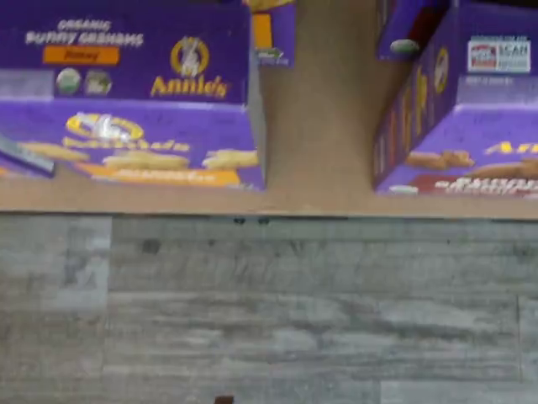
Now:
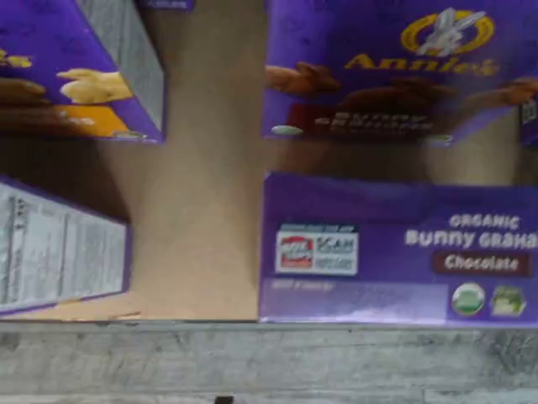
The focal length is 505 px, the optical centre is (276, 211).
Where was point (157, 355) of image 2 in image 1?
[277, 260]
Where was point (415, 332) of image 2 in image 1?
[509, 243]
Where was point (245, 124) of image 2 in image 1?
[361, 48]
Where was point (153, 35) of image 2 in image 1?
out of view
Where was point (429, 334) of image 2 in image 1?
[522, 246]
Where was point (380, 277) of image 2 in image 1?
out of view
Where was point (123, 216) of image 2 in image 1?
hidden
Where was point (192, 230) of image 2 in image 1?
[317, 139]
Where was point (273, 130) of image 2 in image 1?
[391, 47]
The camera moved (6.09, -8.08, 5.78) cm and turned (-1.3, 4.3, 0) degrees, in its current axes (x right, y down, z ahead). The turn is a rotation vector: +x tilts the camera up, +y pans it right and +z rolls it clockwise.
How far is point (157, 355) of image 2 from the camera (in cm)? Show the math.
Match in image 1: (277, 260)
Lens distortion: small
Without the rotation = (277, 260) rotated by (1.3, -4.3, 0) degrees = (239, 249)
Disparity in y = 249 - 355 = -106 px
Pixels from centre = 249 - 211 = 38 px
Depth = (focal length · move down - pixels from centre · move ahead) / disparity = (505 · (-8.08) - 38 · 5.78) / (-106) = (-4080.4 - 219.64) / (-106) = -4300.04 / (-106) = 40.6 cm
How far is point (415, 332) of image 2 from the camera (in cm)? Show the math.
Match in image 1: (509, 243)
Lens distortion: small
Without the rotation = (509, 243) rotated by (1.3, -4.3, 0) degrees = (464, 231)
Disparity in y = 231 - 332 = -101 px
Pixels from centre = 231 - 211 = 20 px
Depth = (focal length · move down - pixels from centre · move ahead) / disparity = (505 · (-8.08) - 20 · 5.78) / (-101) = (-4080.4 - 115.6) / (-101) = -4196 / (-101) = 41.5 cm
